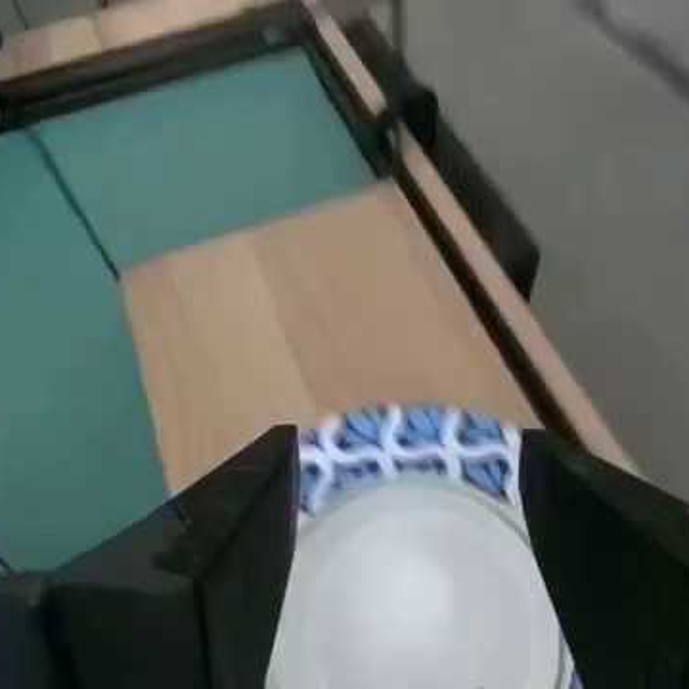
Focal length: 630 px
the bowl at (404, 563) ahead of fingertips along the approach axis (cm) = 12.2
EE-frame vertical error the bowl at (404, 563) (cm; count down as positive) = +12.5
